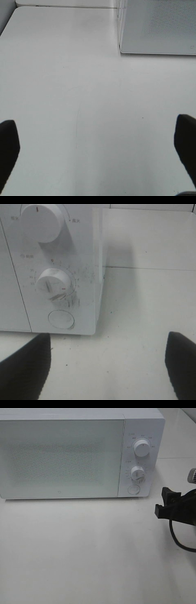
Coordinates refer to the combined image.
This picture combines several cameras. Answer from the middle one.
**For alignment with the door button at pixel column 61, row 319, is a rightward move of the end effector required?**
No

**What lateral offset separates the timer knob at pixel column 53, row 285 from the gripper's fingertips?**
Left by 6 centimetres

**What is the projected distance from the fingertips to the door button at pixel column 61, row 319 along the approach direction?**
15 centimetres

